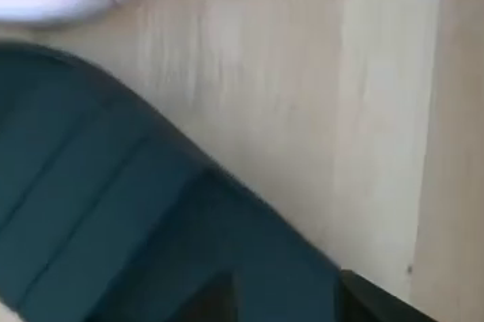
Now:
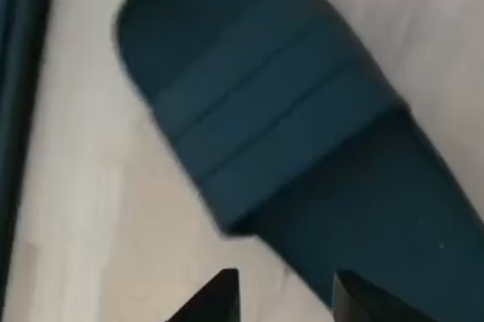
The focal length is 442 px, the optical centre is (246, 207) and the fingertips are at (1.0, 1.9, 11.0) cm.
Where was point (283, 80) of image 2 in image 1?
[80, 173]
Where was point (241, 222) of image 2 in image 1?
out of view
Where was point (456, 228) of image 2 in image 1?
[292, 260]
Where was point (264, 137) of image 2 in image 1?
[75, 240]
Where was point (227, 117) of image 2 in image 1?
[27, 227]
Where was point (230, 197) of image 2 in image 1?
[56, 314]
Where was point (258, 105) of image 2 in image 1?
[59, 206]
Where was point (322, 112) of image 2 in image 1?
[130, 197]
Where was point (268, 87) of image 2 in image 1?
[65, 184]
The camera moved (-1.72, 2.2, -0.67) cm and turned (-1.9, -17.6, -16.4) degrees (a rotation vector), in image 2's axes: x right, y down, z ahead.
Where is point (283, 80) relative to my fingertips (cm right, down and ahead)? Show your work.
Match in image 1: (80, 173)
Lens distortion: small
Corrected for the turn = (80, 173) rotated by (1.9, 17.6, 16.4) degrees = (238, 136)
Disparity in y = 136 - 80 = 56 px
Pixels from centre = 136 - 207 = -71 px
Depth = (focal length * move down - pixels from centre * move ahead) / disparity = (442 * 2.2 - (-71) * (-0.67)) / 56 = (972.4 - 47.57) / 56 = 924.83 / 56 = 16.5 cm
Right of the camera = (x - centre x) * depth / focal length = (283 - 246) * 16.5 / 442 = 1.4 cm
Down from the camera = (y - centre y) * depth / focal length = (80 - 207) * 16.5 / 442 = -4.7 cm
From the fingertips = (right, down, depth) - fingertips = (1.4, -4.7, 16.5) - (1.0, 1.9, 11.0) = (0.4, -6.6, 5.5) cm
Between the fingers? no
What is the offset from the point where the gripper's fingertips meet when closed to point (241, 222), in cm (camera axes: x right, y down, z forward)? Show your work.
Match in image 1: out of view, so can't triangulate
Depth by eye ~ 17.6 cm
Right of the camera = (x - centre x) * depth / focal length = (241 - 246) * 17.6 / 442 = -0.2 cm
Down from the camera = (y - centre y) * depth / focal length = (222 - 207) * 17.6 / 442 = 0.6 cm
From the fingertips = (right, down, depth) - fingertips = (-0.2, 0.6, 17.6) - (1.0, 1.9, 11.0) = (-1.2, -1.3, 6.6) cm
Between the fingers? no
